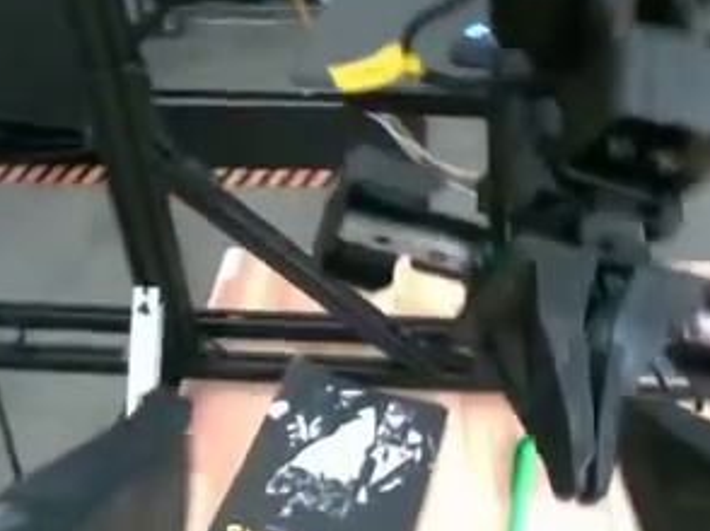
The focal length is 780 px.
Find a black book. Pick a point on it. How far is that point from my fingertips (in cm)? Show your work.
Where the fingertips would meet: at (415, 427), depth ~ 10.9 cm
Black book: at (329, 505), depth ~ 57.7 cm
Ahead = object depth - fingertip depth = 57.7 - 10.9 = 46.8 cm
Right of the fingertips ~ -1.8 cm
Down from the fingertips ~ 13.7 cm
Straight-line distance = sqrt(ahead**2 + right**2 + down**2) = sqrt(46.8**2 + (-1.8)**2 + 13.7**2) = 48.8 cm
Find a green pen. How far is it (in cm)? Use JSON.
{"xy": [515, 512], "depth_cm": 58.0}
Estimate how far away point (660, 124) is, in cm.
23.8
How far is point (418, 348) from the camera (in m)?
0.665
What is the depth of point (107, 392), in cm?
174.4
